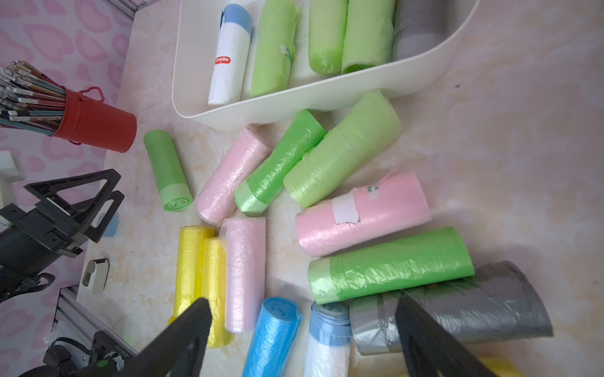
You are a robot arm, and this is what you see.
> Would a line sliding down from the top of the photo reach the blue cap at (236, 14) before the grey roll at (487, 307)?
Yes.
> Which has fewer pixel columns between it and the image's left edge: the green roll at (426, 258) or the blue cap at (236, 14)?
The blue cap.
> Suppose a check flags an error unless the grey roll at (487, 307) sits right of the gripper from the camera's view. Would the check pass?
Yes.
> If a tool must reach the blue cap at (236, 14) from the side not facing the grey roll at (487, 307), is that right or left, from the camera's view?
Left.
> If the items were listed from top to bottom as they appear in the image, would the blue cap at (236, 14) come before the grey roll at (487, 307)?
Yes.
